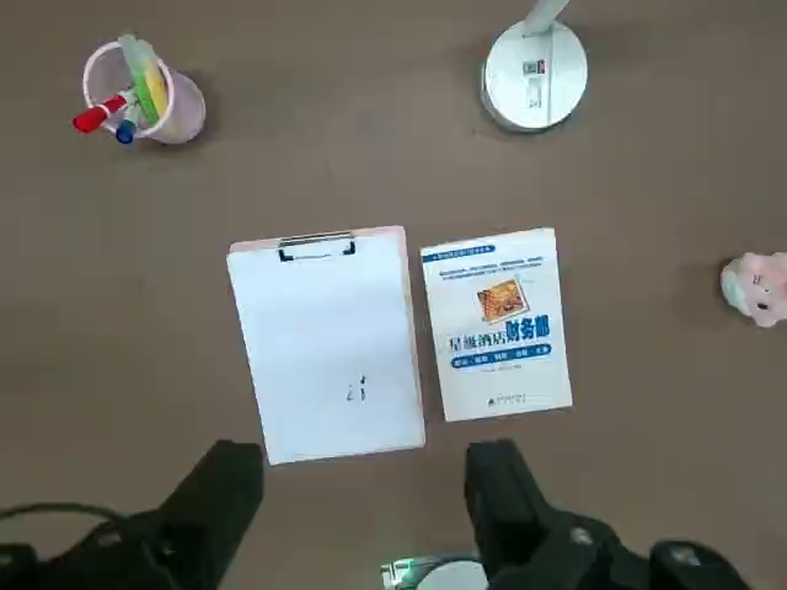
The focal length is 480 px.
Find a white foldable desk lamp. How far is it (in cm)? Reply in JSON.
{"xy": [531, 74], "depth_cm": 54.0}
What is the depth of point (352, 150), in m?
0.58
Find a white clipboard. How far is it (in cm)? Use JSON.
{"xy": [326, 346], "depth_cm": 63.1}
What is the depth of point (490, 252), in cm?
59.8
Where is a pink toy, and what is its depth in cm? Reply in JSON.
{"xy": [753, 287], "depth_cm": 56.8}
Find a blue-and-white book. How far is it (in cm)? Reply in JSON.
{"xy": [498, 322], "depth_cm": 62.0}
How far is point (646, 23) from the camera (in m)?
0.56
